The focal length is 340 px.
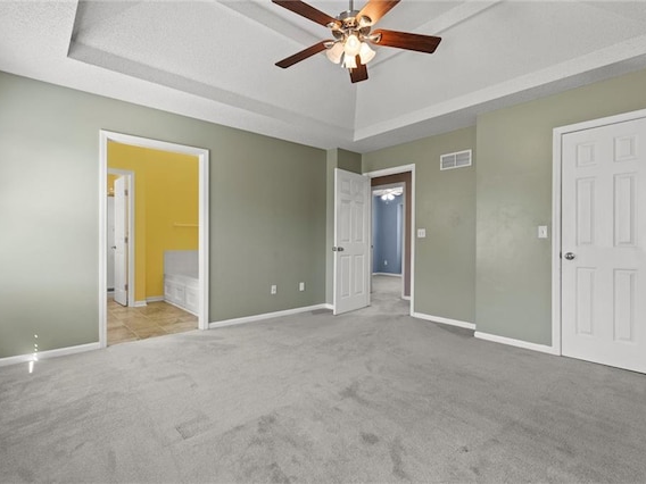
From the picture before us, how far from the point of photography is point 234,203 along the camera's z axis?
4.42 metres

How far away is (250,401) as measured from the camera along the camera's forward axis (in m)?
2.32

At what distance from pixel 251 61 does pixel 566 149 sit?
10.6ft

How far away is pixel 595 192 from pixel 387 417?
111 inches

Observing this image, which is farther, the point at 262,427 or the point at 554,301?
the point at 554,301

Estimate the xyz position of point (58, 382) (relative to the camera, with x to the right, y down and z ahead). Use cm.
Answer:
(-204, 108, 256)

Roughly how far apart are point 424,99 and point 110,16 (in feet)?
10.5

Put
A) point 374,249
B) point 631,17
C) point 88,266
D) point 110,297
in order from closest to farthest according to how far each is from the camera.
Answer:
point 631,17, point 88,266, point 110,297, point 374,249

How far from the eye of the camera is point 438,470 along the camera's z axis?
1.67m

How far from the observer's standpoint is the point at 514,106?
3.70 m

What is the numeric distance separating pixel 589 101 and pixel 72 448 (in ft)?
15.6

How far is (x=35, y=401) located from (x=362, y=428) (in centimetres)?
220

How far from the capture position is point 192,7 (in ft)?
9.23

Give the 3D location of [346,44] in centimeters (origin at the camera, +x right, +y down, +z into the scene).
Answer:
(16, -141, 243)

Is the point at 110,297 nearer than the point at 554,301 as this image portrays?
No

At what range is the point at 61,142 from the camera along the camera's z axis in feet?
10.3

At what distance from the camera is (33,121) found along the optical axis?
301 centimetres

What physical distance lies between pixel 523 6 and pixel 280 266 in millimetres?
3845

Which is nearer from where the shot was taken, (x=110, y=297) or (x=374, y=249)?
(x=110, y=297)

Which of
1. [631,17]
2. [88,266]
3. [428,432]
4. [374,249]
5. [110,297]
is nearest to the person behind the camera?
[428,432]

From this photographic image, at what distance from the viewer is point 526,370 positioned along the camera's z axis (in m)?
2.97

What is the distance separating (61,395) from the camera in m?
2.34

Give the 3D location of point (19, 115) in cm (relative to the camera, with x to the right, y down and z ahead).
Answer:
(-271, -113, 295)
